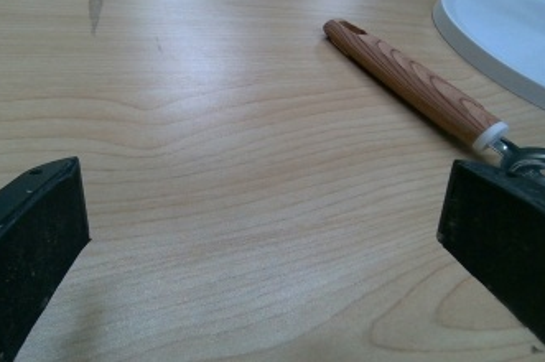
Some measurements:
1. How wide is the handle where the fingers would close on it?
~0.8 inches
2. How far away from the viewer does the handle sit?
~7.1 inches
3. What would the handle measure tip to tip?
~4.8 inches
